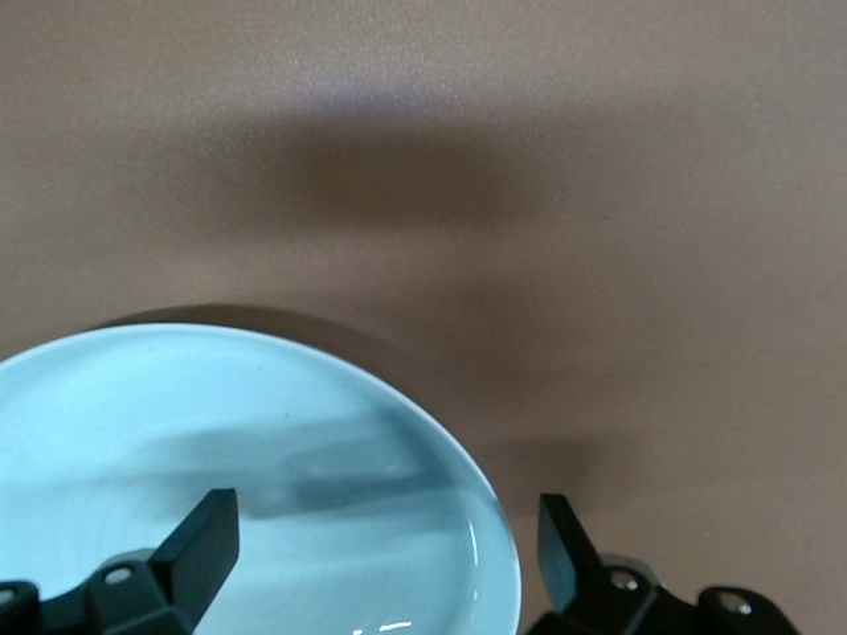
### Is the closest approach of the TCP's axis to the plate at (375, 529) within 2.5 centimetres? Format: JSON
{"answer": true}

### Tell me how far into the scene the plate sits, measured from the camera. Report lengths in cm. No need to be exact. Format: JSON
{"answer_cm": 17}

